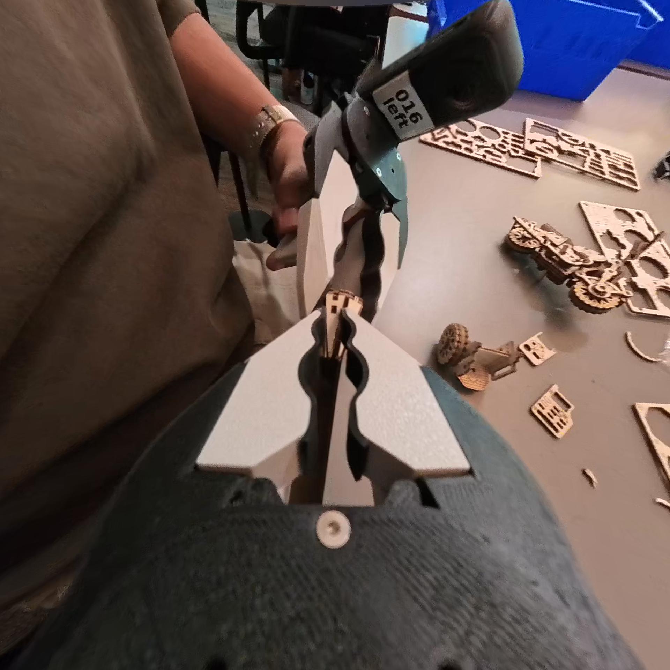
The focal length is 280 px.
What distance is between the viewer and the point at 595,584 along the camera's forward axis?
181mm

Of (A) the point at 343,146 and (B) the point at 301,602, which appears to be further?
(A) the point at 343,146

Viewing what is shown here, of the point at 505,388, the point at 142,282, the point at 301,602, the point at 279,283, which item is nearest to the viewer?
the point at 301,602

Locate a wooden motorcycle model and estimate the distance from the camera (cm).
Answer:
(565, 268), 26.4 cm

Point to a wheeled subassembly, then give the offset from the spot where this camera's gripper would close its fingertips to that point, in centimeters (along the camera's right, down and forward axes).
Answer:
(471, 355), offset (10.0, 2.9, 5.2)

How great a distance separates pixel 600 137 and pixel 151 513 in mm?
684

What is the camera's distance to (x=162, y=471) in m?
0.063

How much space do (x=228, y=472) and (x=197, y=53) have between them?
0.354m

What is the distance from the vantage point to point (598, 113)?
473mm

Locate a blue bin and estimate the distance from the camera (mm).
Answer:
[580, 43], 413 mm

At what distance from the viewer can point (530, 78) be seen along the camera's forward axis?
18.12 inches

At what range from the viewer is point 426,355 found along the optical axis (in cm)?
23.9

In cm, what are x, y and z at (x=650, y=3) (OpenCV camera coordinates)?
(59.1, -62.1, 52.6)

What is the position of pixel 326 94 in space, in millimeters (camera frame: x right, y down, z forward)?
(-36, -1047, 1223)

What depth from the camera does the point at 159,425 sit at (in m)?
0.187

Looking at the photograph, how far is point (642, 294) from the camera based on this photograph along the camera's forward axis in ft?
0.983

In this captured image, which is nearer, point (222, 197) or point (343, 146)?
point (343, 146)

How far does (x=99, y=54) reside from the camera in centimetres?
14.8

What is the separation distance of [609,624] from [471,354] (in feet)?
0.574

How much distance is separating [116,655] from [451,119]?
25.3cm
